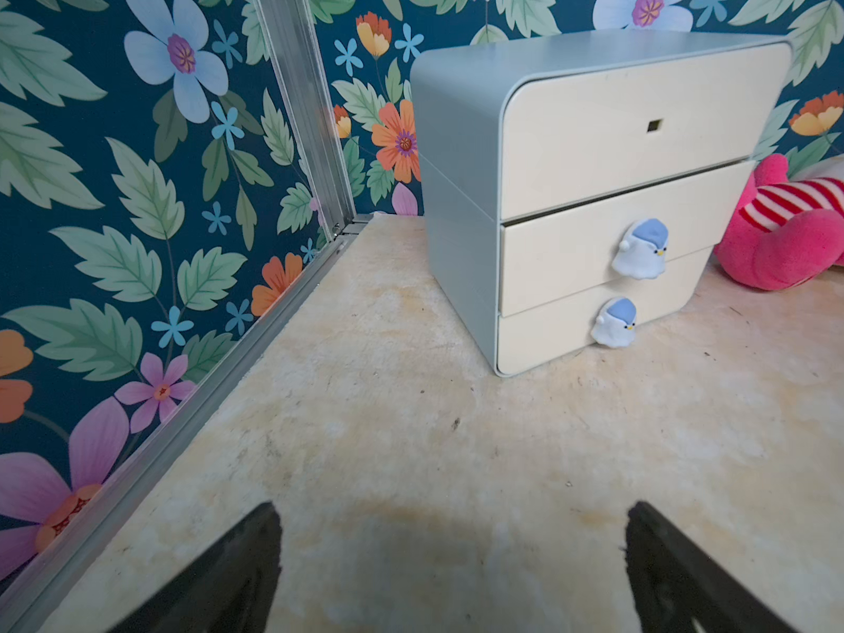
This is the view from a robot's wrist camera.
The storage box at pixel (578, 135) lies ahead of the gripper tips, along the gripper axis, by 12 cm.
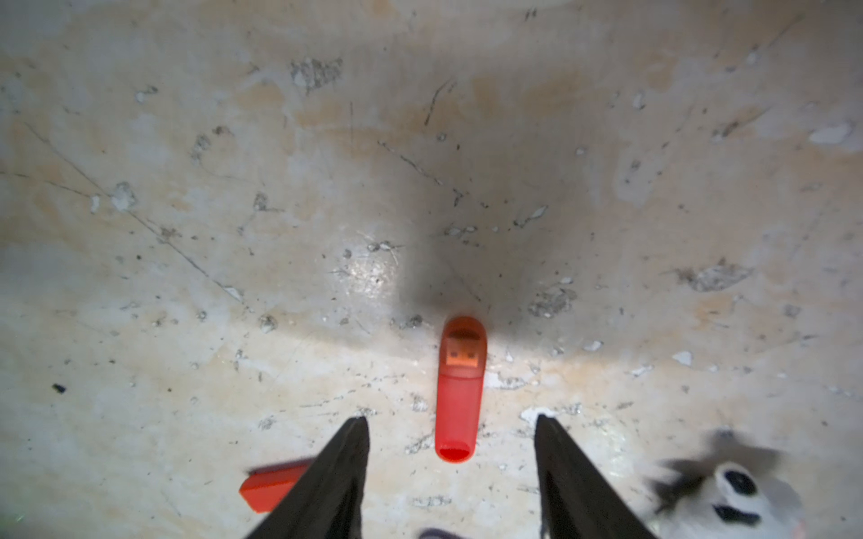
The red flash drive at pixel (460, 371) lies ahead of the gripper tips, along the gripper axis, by 2 cm.
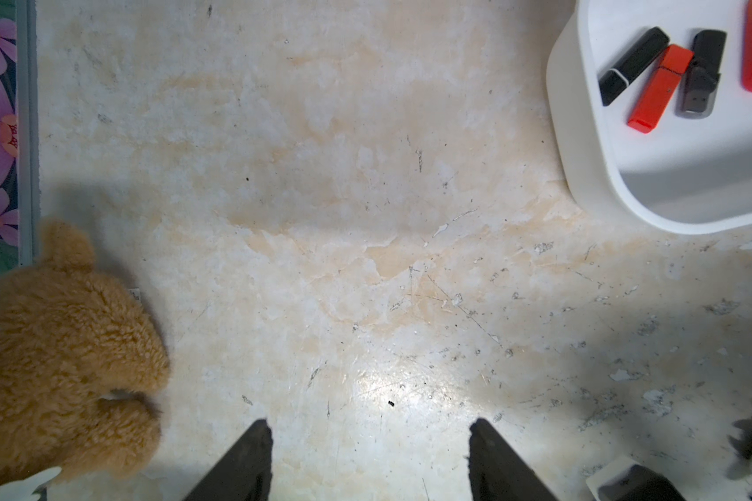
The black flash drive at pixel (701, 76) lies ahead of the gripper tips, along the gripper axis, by 18 cm.
